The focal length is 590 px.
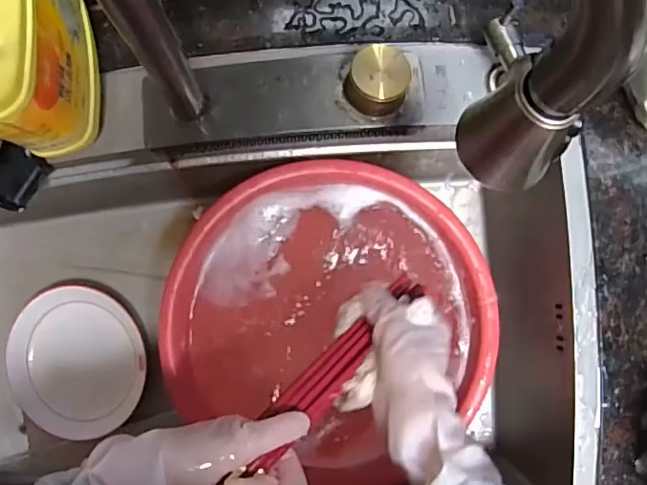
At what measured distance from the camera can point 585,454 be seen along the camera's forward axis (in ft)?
1.507

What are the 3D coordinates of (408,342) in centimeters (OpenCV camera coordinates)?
(6.4, 7.5, 43.6)

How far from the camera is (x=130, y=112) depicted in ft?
1.530

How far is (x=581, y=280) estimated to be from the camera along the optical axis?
0.471m

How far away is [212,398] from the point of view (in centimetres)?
56.7

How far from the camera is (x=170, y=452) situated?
15.28 inches

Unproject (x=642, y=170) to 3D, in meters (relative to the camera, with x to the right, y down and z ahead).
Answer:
(0.288, -0.075, 0.476)

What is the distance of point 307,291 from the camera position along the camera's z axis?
0.578m

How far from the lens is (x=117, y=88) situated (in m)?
0.466

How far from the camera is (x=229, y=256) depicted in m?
0.580

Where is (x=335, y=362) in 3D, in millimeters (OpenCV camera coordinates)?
(9, 95, 460)

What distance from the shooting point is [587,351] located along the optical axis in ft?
1.527
